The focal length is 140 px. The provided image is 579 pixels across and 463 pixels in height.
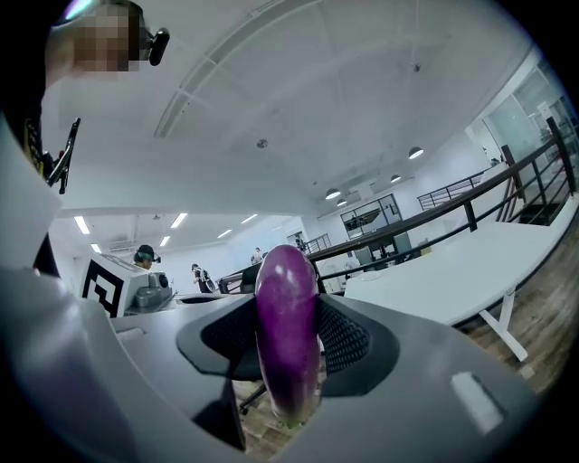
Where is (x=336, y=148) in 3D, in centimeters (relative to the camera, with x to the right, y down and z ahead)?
(150.6, -263.9, 390.2)

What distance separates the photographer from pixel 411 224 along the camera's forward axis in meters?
0.793

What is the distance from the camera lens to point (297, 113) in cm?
235.2

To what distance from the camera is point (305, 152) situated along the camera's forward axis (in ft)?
12.057

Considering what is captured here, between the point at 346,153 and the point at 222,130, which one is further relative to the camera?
the point at 346,153

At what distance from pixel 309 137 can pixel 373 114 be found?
1.948m

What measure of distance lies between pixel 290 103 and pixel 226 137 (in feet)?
4.709

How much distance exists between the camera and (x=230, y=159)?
2945 mm

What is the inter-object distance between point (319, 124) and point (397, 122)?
2.867 m

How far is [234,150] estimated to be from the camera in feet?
8.908

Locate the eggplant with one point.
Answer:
(288, 344)

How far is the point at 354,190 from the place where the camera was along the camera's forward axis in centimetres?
644.3

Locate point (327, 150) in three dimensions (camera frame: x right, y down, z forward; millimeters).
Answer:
(1217, -2525, 3873)

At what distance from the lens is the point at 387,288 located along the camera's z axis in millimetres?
611

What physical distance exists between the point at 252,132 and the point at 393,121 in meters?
4.293

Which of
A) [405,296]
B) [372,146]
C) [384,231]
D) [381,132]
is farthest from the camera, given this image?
[372,146]

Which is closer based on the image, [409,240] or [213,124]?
[213,124]

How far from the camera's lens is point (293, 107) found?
85.75 inches
